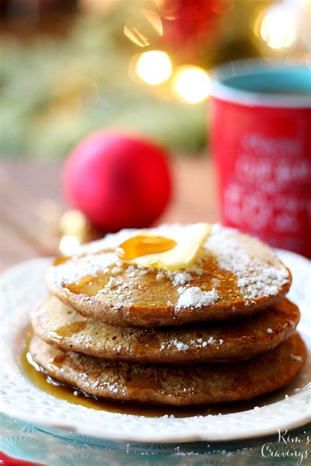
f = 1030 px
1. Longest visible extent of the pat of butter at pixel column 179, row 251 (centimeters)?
Around 3.8 centimetres long.
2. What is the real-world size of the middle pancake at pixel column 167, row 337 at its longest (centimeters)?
It comes to about 10.0 centimetres.
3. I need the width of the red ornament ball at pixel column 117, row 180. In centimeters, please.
My estimate is 6.2 centimetres.
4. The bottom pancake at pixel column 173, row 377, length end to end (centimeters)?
10.5 centimetres, roughly.
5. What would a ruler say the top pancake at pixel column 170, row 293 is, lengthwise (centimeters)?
Maybe 9.9 centimetres.
